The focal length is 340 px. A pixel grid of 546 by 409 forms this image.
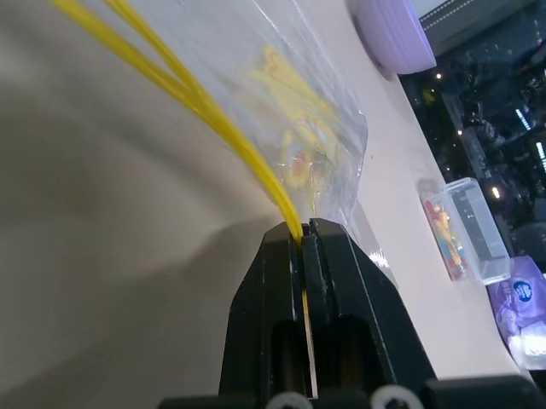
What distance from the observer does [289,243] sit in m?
0.078

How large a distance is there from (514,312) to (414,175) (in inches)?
9.00

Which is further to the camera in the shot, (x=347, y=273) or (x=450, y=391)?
(x=347, y=273)

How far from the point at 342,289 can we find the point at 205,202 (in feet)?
0.190

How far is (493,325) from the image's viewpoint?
393mm

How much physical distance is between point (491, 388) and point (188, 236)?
0.251ft

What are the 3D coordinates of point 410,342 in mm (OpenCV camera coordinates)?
(25, 24, 58)

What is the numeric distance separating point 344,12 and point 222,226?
0.409 meters

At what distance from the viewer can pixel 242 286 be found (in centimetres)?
7.1

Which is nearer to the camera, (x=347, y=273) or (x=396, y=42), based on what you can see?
(x=347, y=273)

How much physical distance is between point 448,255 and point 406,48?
0.746 feet

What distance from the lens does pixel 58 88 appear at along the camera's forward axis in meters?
0.085

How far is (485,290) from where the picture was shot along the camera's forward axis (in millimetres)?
439

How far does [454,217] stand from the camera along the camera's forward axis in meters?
0.326

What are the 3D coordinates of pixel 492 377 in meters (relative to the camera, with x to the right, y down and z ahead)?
(0.034, 0.026, 0.051)

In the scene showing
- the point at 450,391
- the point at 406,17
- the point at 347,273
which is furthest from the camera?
the point at 406,17

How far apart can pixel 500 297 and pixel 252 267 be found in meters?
0.473

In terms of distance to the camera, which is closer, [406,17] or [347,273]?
[347,273]

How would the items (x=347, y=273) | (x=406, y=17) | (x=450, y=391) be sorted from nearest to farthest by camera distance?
1. (x=450, y=391)
2. (x=347, y=273)
3. (x=406, y=17)

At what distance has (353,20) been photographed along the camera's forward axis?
44.2 cm

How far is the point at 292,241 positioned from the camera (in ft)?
0.260

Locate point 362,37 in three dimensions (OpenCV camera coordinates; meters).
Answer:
(0.118, -0.214, 0.426)

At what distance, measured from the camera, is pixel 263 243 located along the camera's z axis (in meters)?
0.080
